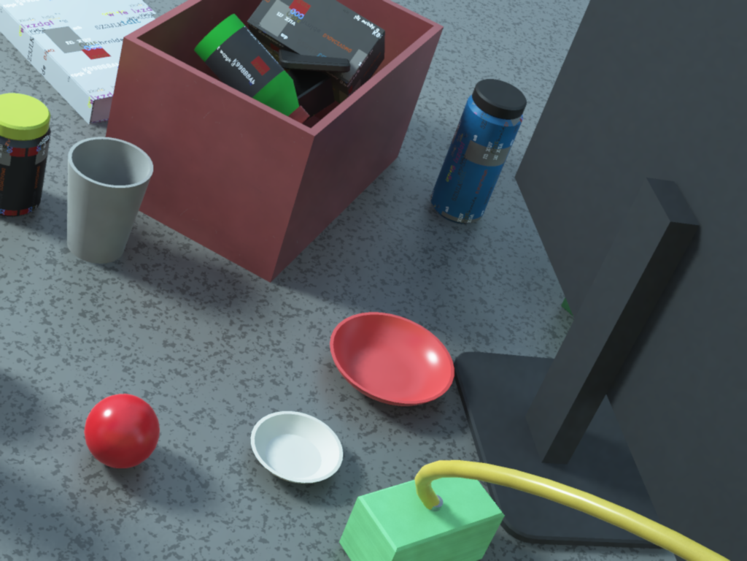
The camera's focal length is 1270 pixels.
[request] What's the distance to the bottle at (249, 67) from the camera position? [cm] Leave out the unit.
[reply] 117.1
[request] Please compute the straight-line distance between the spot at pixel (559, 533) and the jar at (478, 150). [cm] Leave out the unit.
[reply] 43.2
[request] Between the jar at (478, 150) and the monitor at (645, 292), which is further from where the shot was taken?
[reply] jar
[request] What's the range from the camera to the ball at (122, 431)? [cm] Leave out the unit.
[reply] 94.8
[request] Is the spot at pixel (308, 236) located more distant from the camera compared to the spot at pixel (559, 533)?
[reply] yes
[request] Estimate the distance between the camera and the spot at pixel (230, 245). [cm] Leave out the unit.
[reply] 120.5
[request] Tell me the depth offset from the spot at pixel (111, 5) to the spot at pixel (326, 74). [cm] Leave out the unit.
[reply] -19.5
